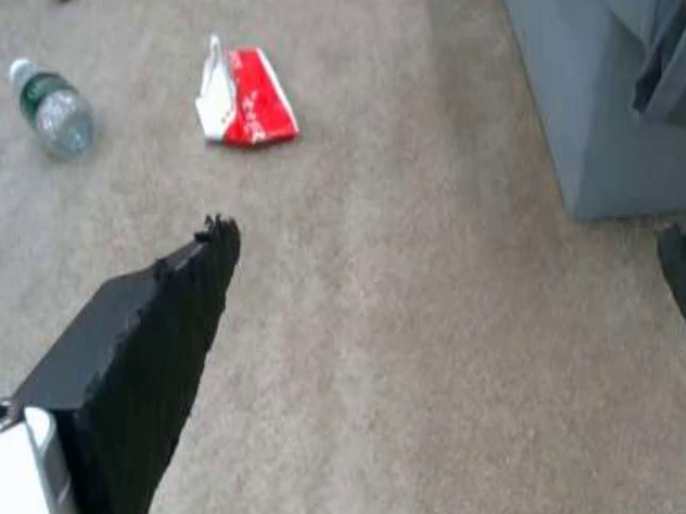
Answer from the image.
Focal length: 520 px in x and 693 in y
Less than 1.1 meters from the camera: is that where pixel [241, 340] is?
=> yes
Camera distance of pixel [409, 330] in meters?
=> approximately 0.468 meters
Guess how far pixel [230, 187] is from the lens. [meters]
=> approximately 0.603 meters
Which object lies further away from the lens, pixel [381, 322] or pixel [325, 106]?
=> pixel [325, 106]
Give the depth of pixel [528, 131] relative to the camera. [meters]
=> approximately 0.580 meters
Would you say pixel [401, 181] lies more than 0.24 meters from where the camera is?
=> yes
